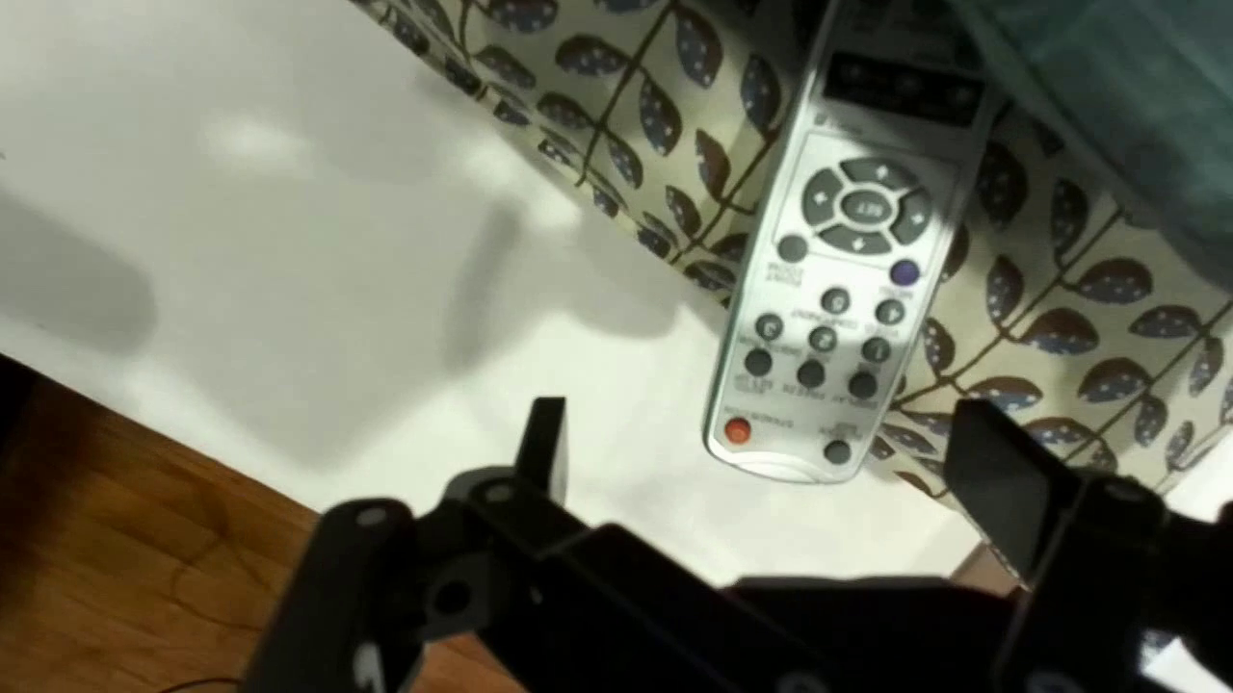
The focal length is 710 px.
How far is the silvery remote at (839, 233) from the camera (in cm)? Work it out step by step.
True size ≈ 4.6 cm
Endpoints: (762, 208), (940, 267)
Size in the image = √((940 - 762)² + (267 - 208)²) = 188 px
Distance from the camera = focal length · true size / size in the image = 710 · 4.6 / 188 = 17.4 cm
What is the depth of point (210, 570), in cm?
93.5
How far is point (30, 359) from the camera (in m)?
0.33
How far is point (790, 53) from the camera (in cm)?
17.1
